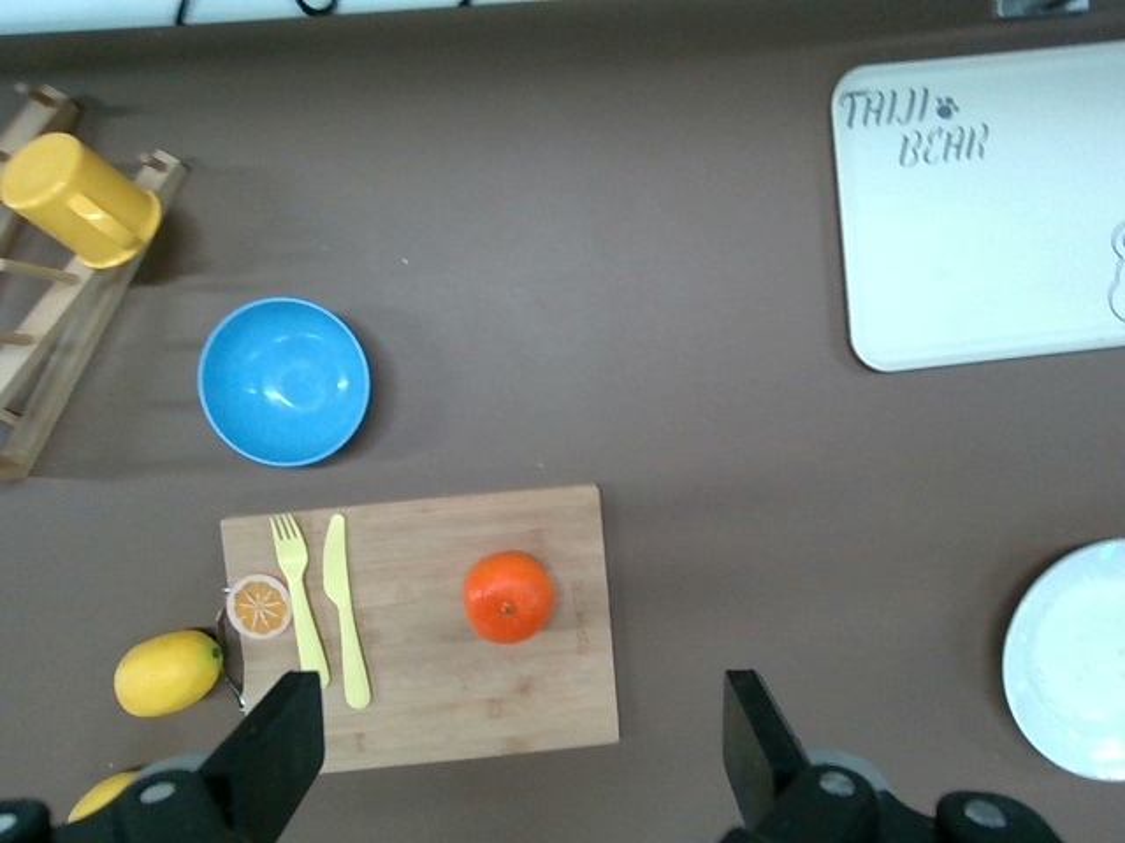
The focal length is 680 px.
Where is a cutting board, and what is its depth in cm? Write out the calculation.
Pixel: (454, 694)
Edges: (324, 640), (609, 612)
Size in pixels = √((609 − 324)² + (640 − 612)²) = 286 px
Physical size ≈ 25.2 cm
Depth = focal length × physical size / size in pixels = 680 × 25.2 / 286 = 59.9 cm
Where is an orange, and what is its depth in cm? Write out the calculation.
Pixel: (259, 606)
Edges: (227, 606), (290, 606)
Size in pixels = 290 − 227 = 63 px
Physical size ≈ 5.5 cm
Depth = focal length × physical size / size in pixels = 680 × 5.5 / 63 = 59.4 cm
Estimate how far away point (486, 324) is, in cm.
60.0
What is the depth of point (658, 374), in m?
0.61
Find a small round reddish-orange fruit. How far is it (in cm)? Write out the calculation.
Pixel: (510, 592)
Edges: (464, 608), (553, 586)
Size in pixels = √((553 − 464)² + (608 − 586)²) = 92 px
Physical size ≈ 7.4 cm
Depth = focal length × physical size / size in pixels = 680 × 7.4 / 92 = 54.7 cm
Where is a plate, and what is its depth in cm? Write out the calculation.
Pixel: (1064, 645)
Edges: (1063, 559), (1063, 766)
Size in pixels = 766 − 559 = 207 px
Physical size ≈ 20.1 cm
Depth = focal length × physical size / size in pixels = 680 × 20.1 / 207 = 66.0 cm
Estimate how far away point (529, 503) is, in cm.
60.0
